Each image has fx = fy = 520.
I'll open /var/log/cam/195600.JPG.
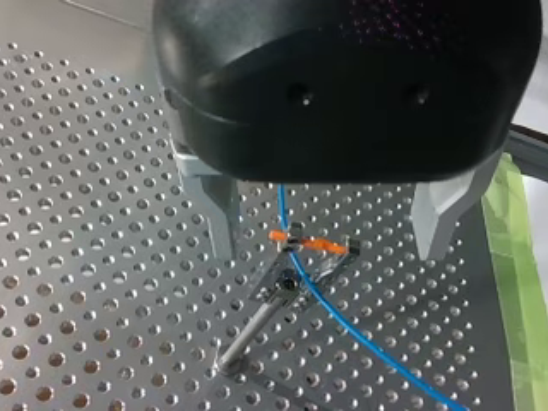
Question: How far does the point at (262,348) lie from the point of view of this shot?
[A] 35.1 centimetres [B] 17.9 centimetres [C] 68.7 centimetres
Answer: A

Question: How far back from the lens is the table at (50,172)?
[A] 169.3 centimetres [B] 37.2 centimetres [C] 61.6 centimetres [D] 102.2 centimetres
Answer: B

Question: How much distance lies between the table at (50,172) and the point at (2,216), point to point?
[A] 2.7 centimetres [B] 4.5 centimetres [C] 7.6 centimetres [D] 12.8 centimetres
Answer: B

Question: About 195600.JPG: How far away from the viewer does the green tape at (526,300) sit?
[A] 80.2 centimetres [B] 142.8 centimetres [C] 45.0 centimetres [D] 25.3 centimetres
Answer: C

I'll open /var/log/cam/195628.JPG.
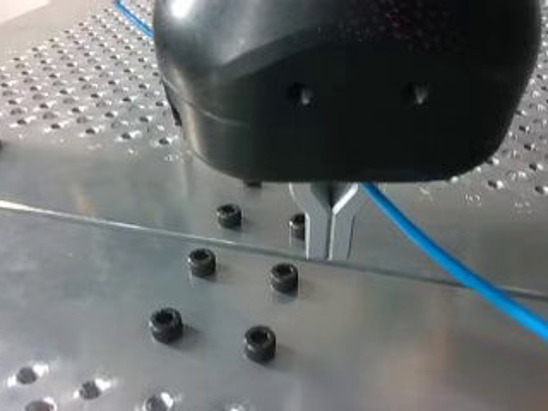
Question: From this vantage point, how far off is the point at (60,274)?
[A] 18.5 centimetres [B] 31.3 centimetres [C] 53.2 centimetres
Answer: A

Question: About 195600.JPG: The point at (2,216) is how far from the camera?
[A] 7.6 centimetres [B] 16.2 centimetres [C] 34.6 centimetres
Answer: C

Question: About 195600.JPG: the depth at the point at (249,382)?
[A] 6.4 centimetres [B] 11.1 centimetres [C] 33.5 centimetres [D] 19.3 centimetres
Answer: C

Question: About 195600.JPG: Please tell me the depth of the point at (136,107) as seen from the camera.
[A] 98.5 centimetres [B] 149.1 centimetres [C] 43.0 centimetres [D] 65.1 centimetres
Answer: C

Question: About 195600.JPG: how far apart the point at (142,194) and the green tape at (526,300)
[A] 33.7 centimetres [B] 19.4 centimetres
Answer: A

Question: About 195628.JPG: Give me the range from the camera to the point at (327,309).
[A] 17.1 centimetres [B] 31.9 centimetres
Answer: A

